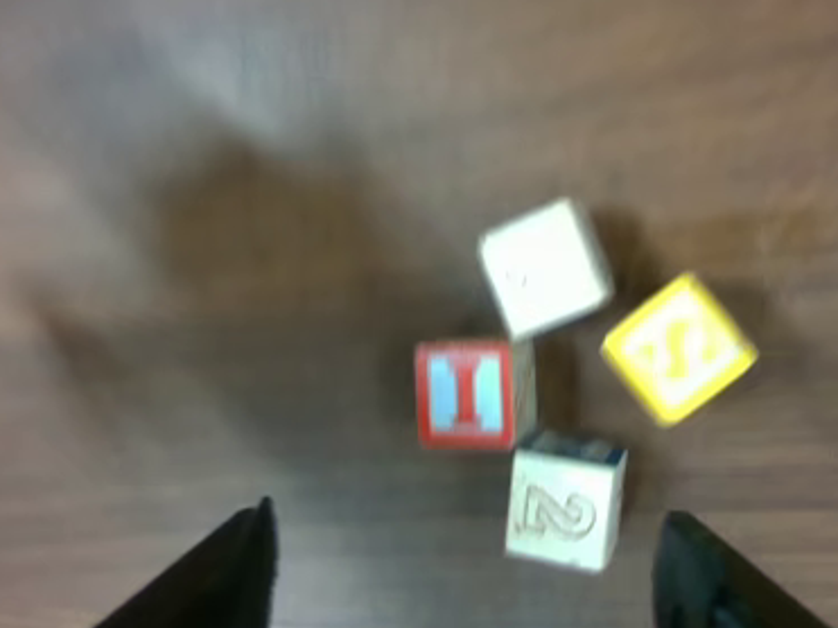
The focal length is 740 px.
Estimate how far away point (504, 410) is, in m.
0.212
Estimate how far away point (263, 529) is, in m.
0.087
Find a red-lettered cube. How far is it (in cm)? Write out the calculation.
Pixel: (475, 371)
Endpoints: (416, 394), (534, 394)
Size in pixels = 534 - 416 = 118 px
True size ~ 3.6 cm
Depth = focal length * true size / size in pixels = 740 * 3.6 / 118 = 22.6 cm
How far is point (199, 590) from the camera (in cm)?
7.0
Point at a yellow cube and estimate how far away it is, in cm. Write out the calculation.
Pixel: (681, 353)
Endpoints: (633, 388), (725, 312)
Size in pixels = sqrt((725 - 633)**2 + (388 - 312)**2) = 119 px
True size ~ 3.2 cm
Depth = focal length * true size / size in pixels = 740 * 3.2 / 119 = 19.9 cm
